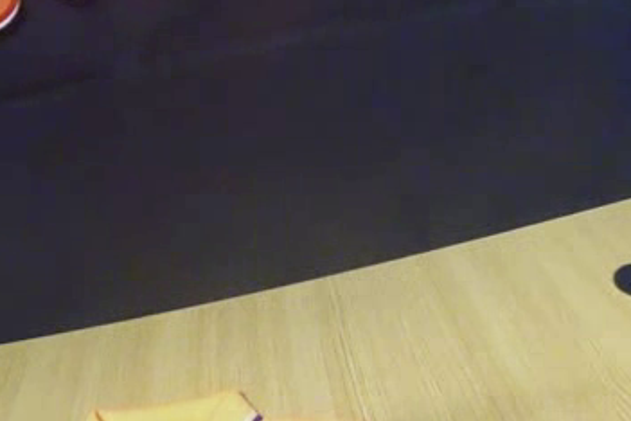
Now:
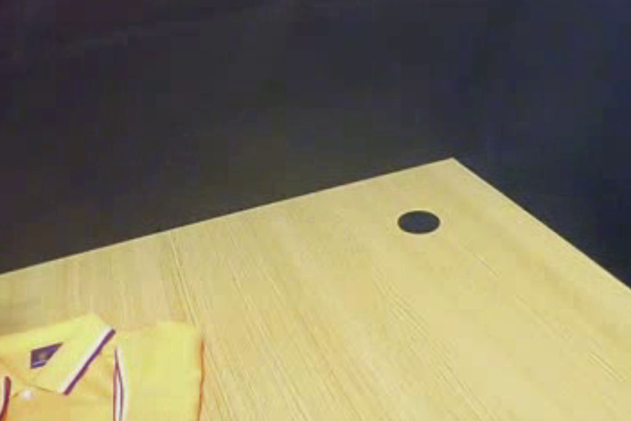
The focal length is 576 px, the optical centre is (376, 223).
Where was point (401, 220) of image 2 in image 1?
[618, 276]
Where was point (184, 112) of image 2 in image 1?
[353, 139]
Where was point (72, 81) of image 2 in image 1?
[203, 101]
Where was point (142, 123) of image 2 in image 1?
[299, 152]
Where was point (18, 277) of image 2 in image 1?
[143, 329]
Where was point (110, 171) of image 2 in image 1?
[258, 210]
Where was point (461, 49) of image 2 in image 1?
out of view
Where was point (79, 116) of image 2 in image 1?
[215, 144]
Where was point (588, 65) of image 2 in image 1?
out of view
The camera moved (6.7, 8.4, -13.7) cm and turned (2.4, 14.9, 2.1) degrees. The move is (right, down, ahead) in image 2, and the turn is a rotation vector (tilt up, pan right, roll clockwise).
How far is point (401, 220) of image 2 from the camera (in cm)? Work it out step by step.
Match in image 1: (618, 276)
Lens distortion: too large to triangulate
Estimated depth ~ 71.8 cm
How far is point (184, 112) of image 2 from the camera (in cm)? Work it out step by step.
Match in image 1: (353, 139)
Lens distortion: too large to triangulate
Estimated depth ~ 63.3 cm
